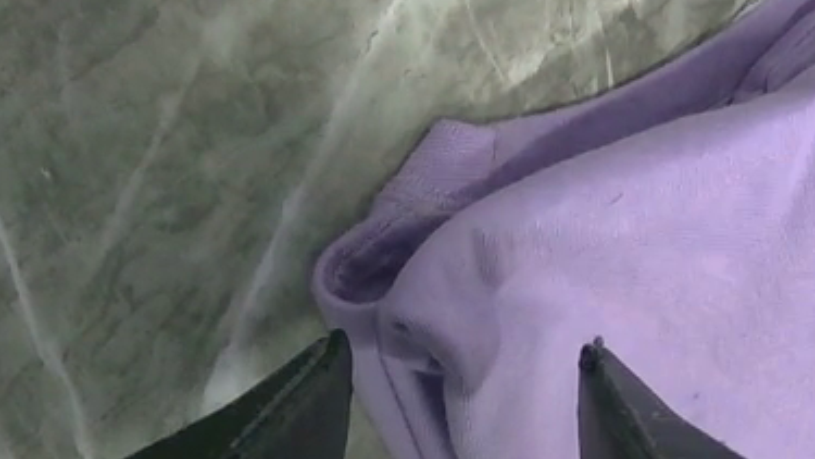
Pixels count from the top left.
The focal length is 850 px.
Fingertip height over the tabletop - 3.7 cm
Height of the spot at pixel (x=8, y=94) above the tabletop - 0.0 cm
